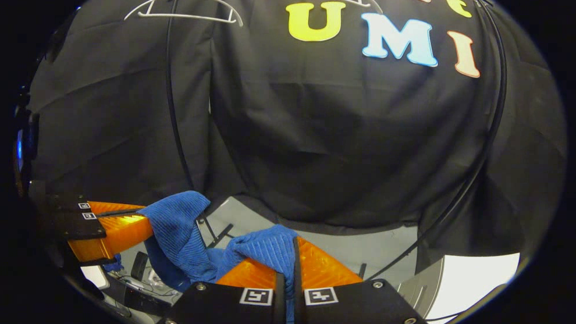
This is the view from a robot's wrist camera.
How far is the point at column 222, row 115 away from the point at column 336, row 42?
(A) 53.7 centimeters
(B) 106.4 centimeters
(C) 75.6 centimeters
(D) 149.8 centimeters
(C) 75.6 centimeters
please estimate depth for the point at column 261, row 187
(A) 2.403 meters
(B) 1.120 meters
(B) 1.120 meters
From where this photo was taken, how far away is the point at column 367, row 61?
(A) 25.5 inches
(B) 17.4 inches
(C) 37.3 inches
(A) 25.5 inches
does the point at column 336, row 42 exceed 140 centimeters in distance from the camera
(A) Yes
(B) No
(B) No
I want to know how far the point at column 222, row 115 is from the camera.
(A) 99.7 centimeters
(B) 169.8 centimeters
(A) 99.7 centimeters
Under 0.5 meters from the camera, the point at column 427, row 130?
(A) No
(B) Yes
(A) No
